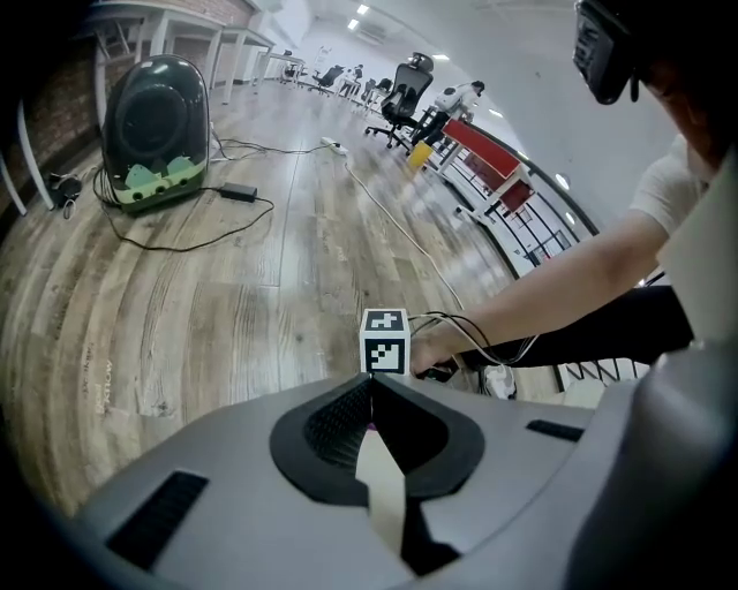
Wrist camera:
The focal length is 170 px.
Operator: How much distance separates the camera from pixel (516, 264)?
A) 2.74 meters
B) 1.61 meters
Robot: B
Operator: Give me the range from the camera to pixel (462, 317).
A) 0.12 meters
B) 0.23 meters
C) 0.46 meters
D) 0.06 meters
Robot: B
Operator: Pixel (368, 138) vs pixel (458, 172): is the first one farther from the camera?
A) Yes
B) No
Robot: B
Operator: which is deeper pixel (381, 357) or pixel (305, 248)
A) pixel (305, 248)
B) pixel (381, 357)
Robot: A
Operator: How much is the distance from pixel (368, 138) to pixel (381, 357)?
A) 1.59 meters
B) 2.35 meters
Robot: B
